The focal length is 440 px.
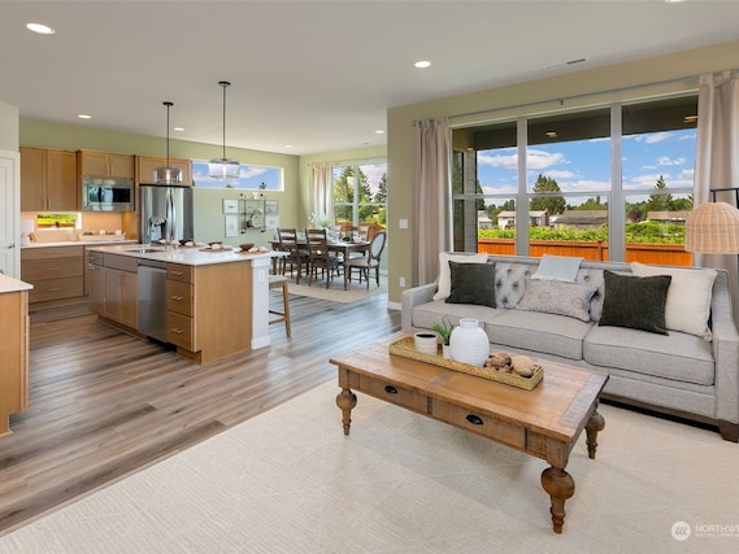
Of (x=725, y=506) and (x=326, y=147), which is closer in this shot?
(x=725, y=506)

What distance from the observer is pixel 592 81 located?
4.43 metres

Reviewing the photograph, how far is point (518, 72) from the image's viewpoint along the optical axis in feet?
14.7

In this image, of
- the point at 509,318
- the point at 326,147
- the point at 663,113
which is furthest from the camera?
the point at 326,147

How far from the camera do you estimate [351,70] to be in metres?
4.32

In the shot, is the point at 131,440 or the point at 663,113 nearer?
the point at 131,440

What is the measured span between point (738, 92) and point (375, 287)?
535 cm

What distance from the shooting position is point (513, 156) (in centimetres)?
515

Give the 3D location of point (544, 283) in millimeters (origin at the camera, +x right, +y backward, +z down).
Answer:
(1493, -3864, 56)

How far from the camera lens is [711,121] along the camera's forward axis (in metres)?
3.75

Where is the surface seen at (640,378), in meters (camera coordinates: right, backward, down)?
(1.70, -2.86, 0.64)

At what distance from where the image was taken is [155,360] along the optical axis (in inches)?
154

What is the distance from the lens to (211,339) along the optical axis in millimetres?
3880

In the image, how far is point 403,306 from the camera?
13.5ft

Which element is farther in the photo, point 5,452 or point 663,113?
point 663,113

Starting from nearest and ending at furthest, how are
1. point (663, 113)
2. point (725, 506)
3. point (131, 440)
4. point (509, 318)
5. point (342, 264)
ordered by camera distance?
point (725, 506), point (131, 440), point (509, 318), point (663, 113), point (342, 264)

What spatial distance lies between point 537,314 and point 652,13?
7.58 feet

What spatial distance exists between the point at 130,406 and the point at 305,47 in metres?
3.09

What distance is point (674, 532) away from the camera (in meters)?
1.85

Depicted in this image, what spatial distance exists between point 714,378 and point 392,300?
391 centimetres

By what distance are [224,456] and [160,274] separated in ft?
7.58

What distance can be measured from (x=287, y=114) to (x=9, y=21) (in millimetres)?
3449

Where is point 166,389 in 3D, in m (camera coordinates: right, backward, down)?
(-1.51, -3.25, 0.84)
